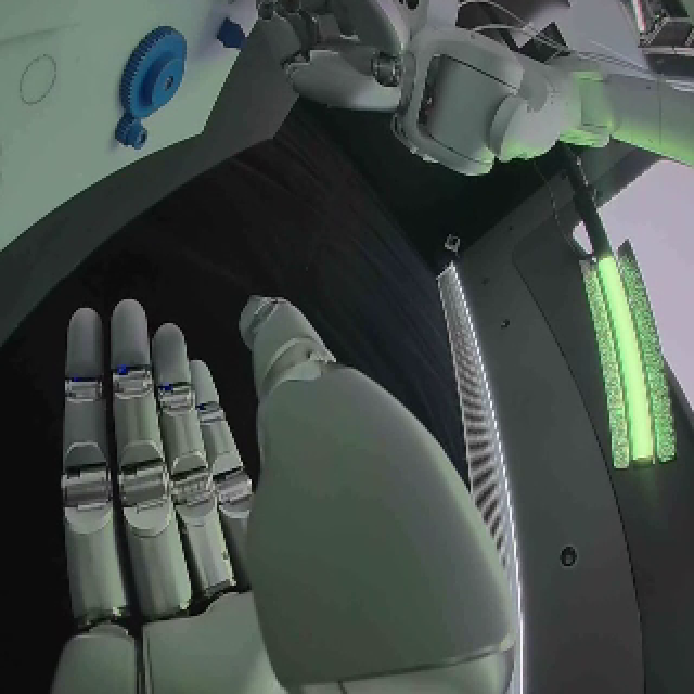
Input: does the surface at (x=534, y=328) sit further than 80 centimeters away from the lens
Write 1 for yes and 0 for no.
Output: 1
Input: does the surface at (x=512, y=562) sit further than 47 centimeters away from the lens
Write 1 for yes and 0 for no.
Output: 1
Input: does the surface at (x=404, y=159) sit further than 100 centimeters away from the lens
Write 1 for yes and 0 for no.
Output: 1
